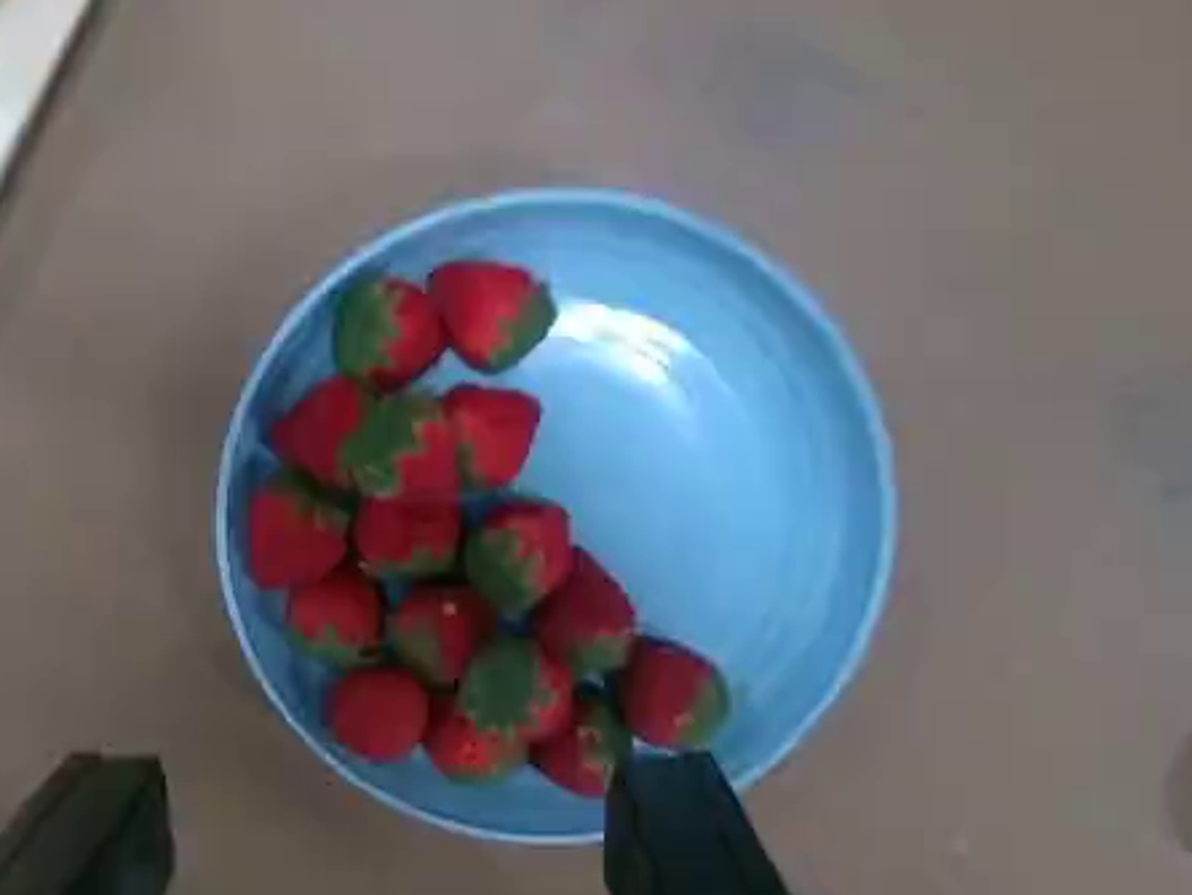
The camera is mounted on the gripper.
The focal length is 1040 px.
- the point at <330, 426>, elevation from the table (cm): 3
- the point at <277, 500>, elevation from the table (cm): 3
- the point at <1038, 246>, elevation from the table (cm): 0
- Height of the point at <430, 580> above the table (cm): 2
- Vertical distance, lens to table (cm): 32
